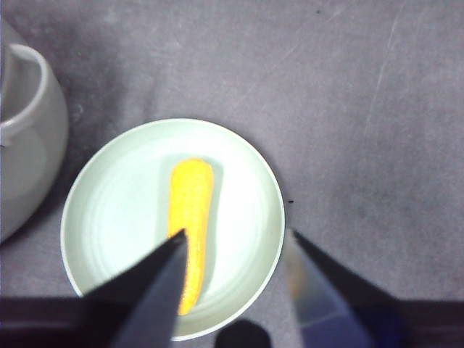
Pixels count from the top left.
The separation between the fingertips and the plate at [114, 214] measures 8.6 inches.
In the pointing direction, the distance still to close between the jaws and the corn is 6.1 inches.
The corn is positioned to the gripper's left.
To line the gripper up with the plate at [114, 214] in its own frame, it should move 4.7 inches to the left and 3.1 inches down.
